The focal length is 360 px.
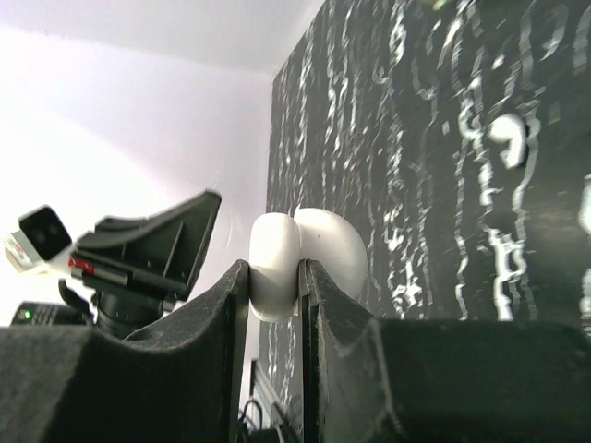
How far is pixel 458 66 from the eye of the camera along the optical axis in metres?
0.28

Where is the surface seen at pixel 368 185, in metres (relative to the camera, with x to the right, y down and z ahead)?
(0.082, -0.044, 0.408)

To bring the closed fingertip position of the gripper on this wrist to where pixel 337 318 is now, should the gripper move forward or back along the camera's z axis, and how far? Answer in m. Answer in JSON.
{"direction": "back", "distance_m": 0.064}

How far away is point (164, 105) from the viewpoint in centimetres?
85.5

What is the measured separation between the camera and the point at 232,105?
2.956 ft

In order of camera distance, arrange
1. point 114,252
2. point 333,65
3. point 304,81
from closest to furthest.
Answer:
point 114,252 < point 333,65 < point 304,81

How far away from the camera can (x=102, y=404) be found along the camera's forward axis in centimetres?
3.6

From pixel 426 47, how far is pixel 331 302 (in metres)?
0.31

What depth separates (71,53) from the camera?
2.620 feet

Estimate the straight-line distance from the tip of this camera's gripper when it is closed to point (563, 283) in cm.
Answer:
16.0

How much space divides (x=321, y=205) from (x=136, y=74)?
59.7 centimetres

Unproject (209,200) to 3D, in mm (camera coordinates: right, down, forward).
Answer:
(-71, -20, 298)

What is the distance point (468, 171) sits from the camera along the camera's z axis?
0.27m

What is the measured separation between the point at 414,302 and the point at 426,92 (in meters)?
0.18

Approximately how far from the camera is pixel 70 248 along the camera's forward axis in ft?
1.07

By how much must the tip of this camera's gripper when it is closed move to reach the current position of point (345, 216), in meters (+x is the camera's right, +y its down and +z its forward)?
(0.071, -0.028, 0.313)

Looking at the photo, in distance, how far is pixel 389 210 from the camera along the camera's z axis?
36.5 cm

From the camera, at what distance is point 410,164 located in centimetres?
33.6

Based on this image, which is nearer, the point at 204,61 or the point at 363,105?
the point at 363,105

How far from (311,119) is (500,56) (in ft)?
1.28

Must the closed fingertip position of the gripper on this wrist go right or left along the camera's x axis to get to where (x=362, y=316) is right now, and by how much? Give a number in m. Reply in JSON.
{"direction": "right", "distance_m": 0.024}

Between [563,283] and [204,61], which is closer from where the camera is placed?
[563,283]

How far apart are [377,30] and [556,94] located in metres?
0.26

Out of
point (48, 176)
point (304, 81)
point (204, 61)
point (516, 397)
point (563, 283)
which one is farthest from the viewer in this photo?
point (204, 61)

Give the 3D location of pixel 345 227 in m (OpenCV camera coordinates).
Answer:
(0.022, 0.001, 0.158)

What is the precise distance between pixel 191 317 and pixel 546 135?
0.733 feet

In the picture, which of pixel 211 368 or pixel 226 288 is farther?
pixel 226 288
